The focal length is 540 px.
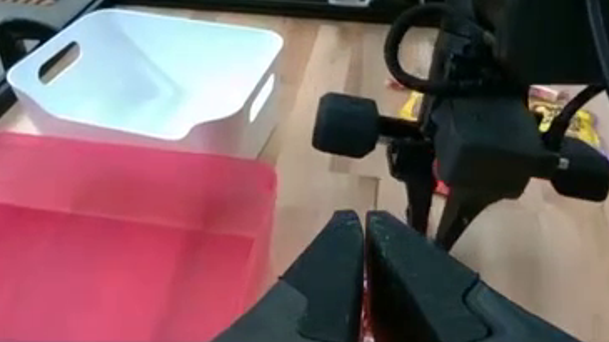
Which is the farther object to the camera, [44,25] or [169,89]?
[44,25]

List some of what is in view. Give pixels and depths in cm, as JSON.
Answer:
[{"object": "pink basket", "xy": [27, 257], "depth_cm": 38.9}]

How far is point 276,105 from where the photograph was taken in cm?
48.4

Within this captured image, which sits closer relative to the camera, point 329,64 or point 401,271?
point 401,271

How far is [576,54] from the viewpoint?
8.77 inches

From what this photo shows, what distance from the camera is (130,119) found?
1.656 feet

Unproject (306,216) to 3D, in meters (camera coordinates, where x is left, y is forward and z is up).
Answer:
(-0.002, 0.419, -0.034)

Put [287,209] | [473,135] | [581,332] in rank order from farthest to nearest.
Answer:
[287,209] → [581,332] → [473,135]

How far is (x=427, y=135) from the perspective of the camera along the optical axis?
32.8 centimetres

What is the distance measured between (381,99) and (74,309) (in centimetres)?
33.1

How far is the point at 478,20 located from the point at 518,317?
230 millimetres

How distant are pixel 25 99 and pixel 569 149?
393 millimetres

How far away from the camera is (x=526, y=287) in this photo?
367 mm

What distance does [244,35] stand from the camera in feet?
1.57

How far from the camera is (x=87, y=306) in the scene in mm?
359

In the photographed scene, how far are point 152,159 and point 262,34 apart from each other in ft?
0.52

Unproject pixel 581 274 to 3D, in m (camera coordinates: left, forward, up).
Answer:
(-0.192, 0.374, -0.072)

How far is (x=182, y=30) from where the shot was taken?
0.50 metres
